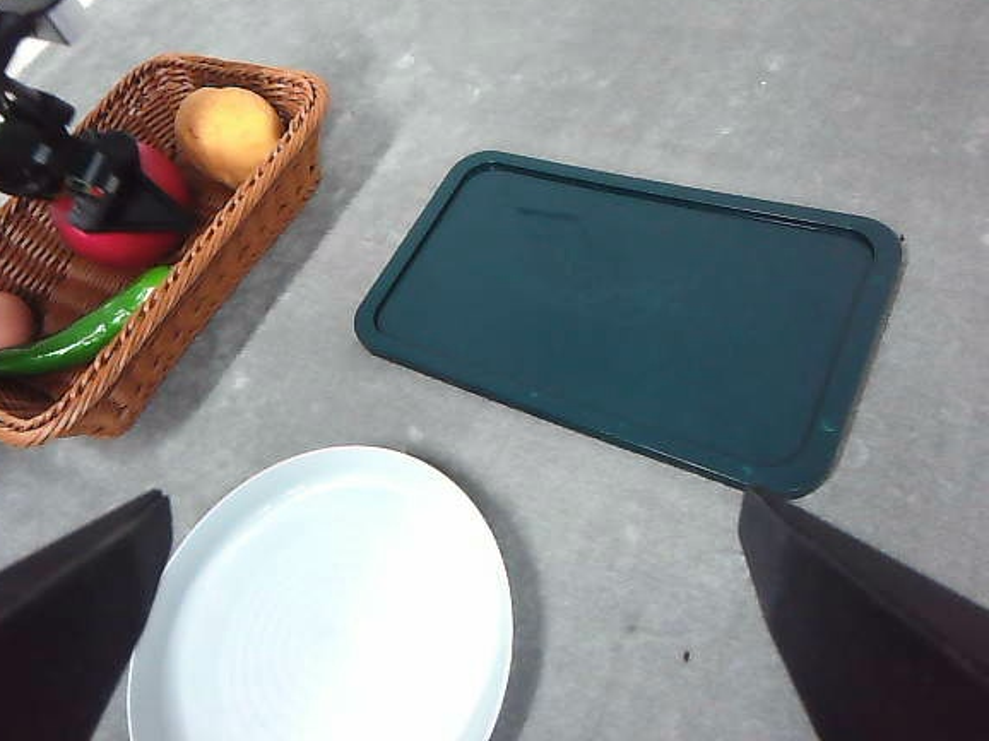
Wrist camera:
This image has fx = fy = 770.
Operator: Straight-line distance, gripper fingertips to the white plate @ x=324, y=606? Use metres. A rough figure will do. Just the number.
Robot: 0.27
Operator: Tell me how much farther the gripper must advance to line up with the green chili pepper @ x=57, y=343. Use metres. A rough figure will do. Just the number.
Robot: 0.33
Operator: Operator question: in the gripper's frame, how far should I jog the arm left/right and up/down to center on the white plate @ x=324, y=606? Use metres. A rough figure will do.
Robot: left by 0.06 / down by 0.18
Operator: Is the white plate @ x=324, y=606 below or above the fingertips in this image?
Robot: below
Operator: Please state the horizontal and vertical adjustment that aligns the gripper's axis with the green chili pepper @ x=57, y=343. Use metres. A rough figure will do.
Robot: left by 0.24 / down by 0.11
